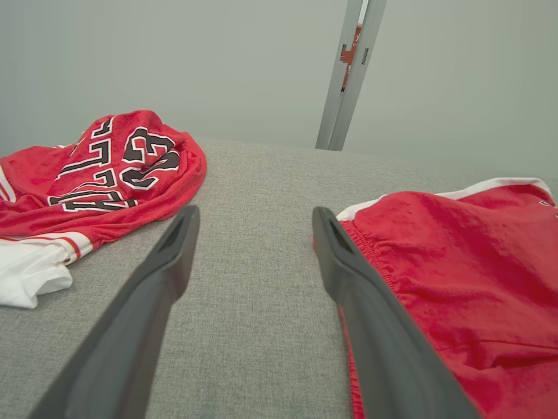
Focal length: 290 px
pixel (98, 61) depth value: 60.7 cm
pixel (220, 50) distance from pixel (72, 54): 35.2 cm
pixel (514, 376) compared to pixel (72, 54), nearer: Pixel (514, 376)
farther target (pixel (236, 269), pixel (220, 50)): Pixel (220, 50)
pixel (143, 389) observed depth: 6.1 cm
